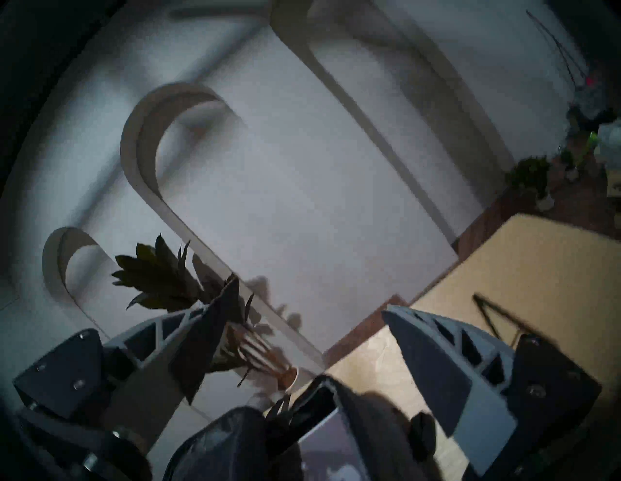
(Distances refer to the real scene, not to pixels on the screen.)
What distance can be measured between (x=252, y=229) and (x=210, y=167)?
1.673ft

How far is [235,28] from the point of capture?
1220 mm

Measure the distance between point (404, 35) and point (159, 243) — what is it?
2114 millimetres

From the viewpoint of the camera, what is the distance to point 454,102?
60.55 inches

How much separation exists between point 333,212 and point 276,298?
79.8cm

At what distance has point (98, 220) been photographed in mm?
1400

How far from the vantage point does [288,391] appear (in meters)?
1.48

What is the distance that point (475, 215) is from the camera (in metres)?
1.72

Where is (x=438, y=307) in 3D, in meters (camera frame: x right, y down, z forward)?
(0.265, 0.136, 0.455)

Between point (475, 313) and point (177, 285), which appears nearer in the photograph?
point (475, 313)

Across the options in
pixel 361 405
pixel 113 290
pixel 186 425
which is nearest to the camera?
pixel 361 405

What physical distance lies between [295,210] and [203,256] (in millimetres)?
693

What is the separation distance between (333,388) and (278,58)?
1613mm

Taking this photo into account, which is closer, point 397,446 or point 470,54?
point 397,446

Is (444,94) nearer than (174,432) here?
Yes

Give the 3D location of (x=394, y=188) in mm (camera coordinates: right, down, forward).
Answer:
(552, -326, 1469)

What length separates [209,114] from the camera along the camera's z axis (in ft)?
4.89

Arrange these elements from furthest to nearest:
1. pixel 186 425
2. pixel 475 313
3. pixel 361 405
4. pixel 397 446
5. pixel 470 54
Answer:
pixel 186 425 → pixel 470 54 → pixel 475 313 → pixel 361 405 → pixel 397 446

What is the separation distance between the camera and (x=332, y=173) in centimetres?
143.4

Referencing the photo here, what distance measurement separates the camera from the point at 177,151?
152.8 cm

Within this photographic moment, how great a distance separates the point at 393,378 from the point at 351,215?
1169mm

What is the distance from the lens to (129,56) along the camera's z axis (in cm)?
120.3

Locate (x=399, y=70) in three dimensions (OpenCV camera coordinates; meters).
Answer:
(0.642, -1.178, 1.485)
